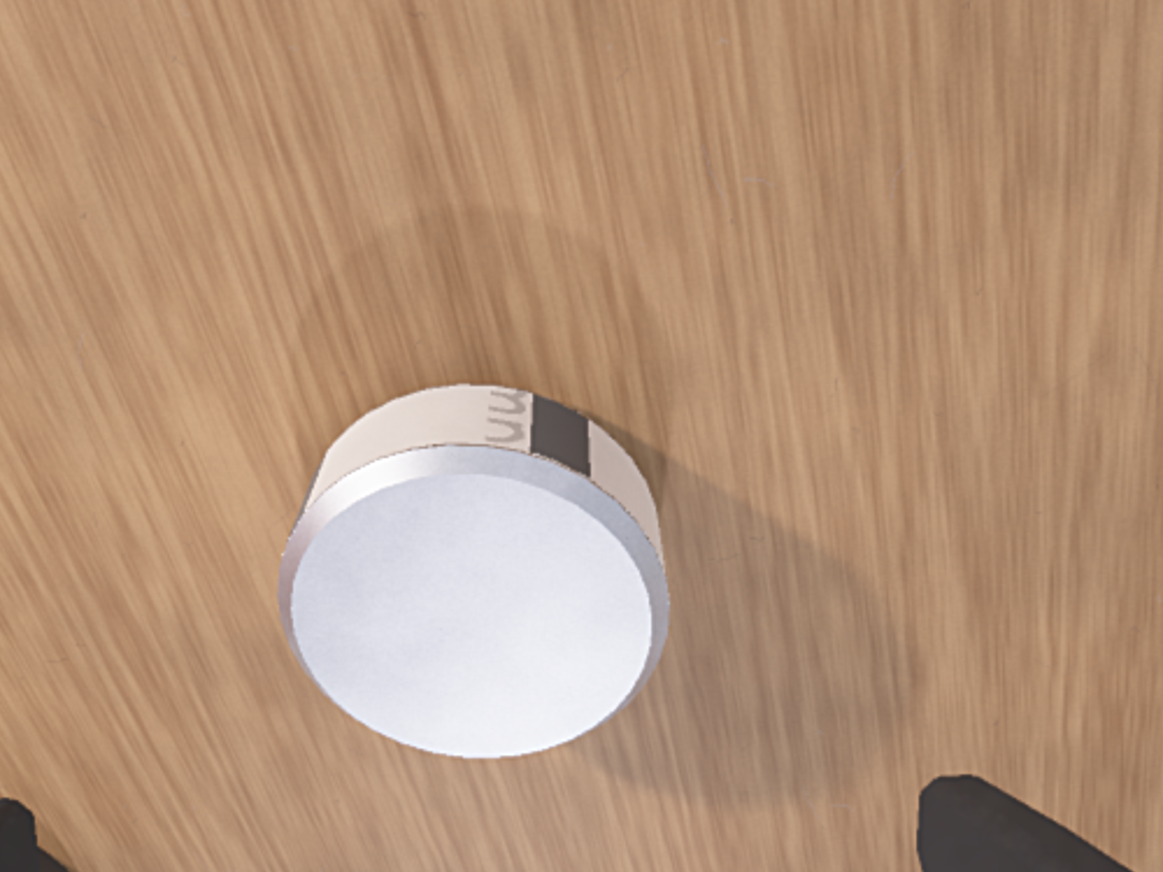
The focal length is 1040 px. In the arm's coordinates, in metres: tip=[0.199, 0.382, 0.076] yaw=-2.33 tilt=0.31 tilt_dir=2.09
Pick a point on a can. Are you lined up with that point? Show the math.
Can: at (475, 573)
Spot straight below the gripper: (527, 243)
Offset right in the image: about -0.009 m
Offset up in the image: about -0.060 m
Image right, in the arm's axes = (cos(yaw), sin(yaw)) = (cos(-2.33), sin(-2.33)) = (-0.688, -0.725)
Image up, in the arm's axes = (-sin(yaw), cos(yaw)) = (0.725, -0.688)
Move = offset right * image right + offset up * image up = -0.009 * (-0.688, -0.725) + (-0.060) * (0.725, -0.688) = (-0.037, 0.048) m
New position = tip + move = (0.199, 0.382) + (-0.037, 0.048) = (0.162, 0.430) m
Distance to move = sqrt((-0.037)^2 + 0.048^2) = 0.061 m
Lined up (within 0.02 m)? 0.061 >= 0.02, so no
